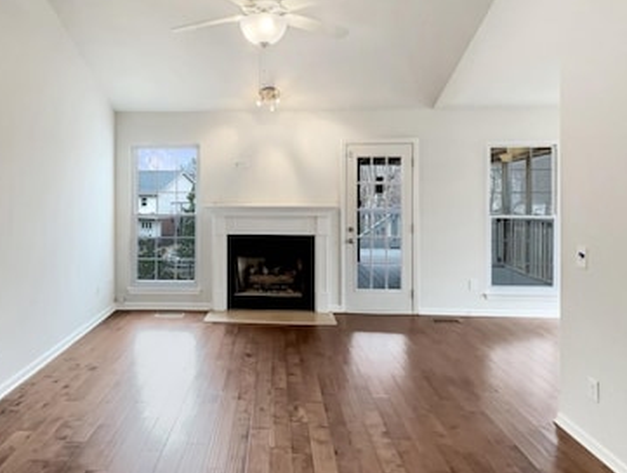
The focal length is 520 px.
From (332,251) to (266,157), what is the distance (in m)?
1.40

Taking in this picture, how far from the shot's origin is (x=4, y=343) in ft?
11.6

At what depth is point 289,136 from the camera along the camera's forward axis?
250 inches

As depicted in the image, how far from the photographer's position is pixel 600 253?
3129mm

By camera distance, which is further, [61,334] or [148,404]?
[61,334]

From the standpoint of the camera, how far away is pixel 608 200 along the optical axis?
3027 millimetres

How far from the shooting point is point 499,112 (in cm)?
640

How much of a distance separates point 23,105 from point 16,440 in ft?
7.73

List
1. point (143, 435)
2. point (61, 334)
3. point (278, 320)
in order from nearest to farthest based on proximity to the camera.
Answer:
point (143, 435), point (61, 334), point (278, 320)

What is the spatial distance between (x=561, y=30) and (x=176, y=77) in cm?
357

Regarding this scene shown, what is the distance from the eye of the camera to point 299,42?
490 centimetres

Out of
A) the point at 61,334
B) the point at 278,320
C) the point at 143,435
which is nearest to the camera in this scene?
the point at 143,435

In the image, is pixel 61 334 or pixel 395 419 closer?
pixel 395 419

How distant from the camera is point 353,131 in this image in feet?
20.9

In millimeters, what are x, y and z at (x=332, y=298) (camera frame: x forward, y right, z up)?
(6482, 192, -728)

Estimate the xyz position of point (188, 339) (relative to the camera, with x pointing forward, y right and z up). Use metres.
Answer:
(5.12, -1.26, -1.01)

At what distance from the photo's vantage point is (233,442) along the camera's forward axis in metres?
3.07

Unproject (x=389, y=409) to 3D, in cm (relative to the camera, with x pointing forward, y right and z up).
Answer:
(369, 48, -114)

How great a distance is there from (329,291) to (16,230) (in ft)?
12.2

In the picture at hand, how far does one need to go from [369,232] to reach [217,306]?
2.04 meters

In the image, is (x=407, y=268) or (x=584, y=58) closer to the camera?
(x=584, y=58)

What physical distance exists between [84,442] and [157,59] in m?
3.61

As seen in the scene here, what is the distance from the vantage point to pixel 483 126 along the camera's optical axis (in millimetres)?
6409
